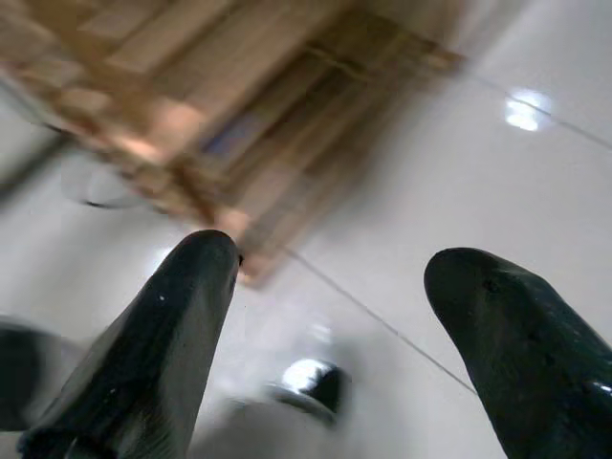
pixel (426, 72) vs pixel (542, 284) depth delta ... 77.0 centimetres
depth to pixel (425, 131) ... 81.8 centimetres
distance between pixel (425, 131) and pixel (272, 66) ... 57.6 centimetres
